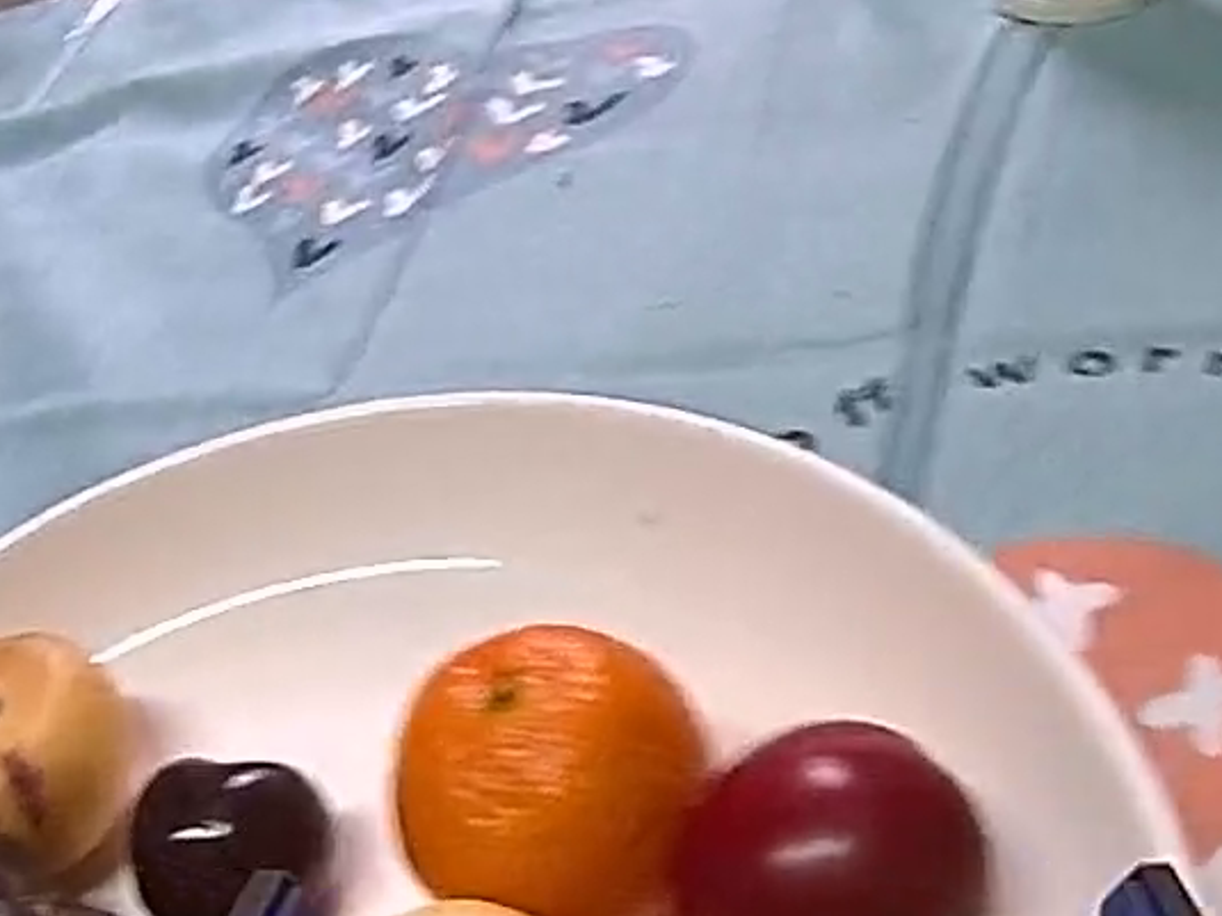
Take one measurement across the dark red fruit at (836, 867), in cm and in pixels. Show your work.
Actual size ≈ 3.9 cm
Opposite edges: (682, 834), (985, 899)
Apparent size = √((985 − 682)² + (899 − 834)²) = 310 px
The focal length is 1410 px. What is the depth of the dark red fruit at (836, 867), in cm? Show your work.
Depth = focal length × actual size / apparent size = 1410 × 3.9 / 310 = 17.7 cm
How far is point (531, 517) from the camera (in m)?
0.246
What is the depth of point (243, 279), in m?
0.384
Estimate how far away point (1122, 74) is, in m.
0.370
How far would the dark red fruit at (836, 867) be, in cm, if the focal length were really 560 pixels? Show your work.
Depth = focal length × actual size / apparent size = 560 × 3.9 / 310 = 7.0 cm
